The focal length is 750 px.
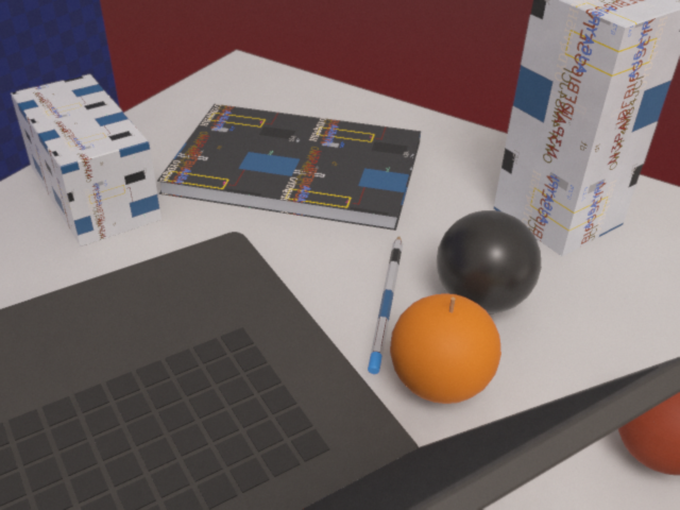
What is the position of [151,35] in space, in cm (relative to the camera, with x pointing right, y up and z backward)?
(-64.7, 75.3, -255.6)

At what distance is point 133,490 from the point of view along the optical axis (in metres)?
0.395

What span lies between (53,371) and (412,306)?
0.224 meters

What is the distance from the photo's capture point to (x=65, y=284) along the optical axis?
53.8 cm

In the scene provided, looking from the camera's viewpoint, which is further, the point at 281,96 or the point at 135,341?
the point at 281,96

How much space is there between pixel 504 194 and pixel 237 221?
0.711 feet

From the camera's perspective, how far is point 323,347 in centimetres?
47.9

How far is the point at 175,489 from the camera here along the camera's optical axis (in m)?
0.396

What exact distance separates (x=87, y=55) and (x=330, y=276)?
1.926 ft

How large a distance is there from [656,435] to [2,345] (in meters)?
0.392

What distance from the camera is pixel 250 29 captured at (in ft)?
8.589

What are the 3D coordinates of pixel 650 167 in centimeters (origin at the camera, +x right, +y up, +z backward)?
(82.7, 23.3, -198.2)

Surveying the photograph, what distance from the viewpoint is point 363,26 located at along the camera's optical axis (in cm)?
266.3

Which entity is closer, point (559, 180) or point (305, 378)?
point (305, 378)

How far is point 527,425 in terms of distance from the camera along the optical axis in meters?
0.250

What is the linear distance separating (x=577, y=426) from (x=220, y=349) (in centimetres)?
30.3

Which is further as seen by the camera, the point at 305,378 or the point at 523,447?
the point at 305,378

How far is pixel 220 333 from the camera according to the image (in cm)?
48.7

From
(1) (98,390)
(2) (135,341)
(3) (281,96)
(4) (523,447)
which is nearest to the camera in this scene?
(4) (523,447)

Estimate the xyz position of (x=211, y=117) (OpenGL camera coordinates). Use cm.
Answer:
(-12.0, 12.9, -70.1)

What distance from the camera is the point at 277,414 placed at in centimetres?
43.7

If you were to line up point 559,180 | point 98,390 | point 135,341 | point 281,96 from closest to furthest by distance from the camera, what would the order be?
1. point 98,390
2. point 135,341
3. point 559,180
4. point 281,96

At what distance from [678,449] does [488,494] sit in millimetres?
248
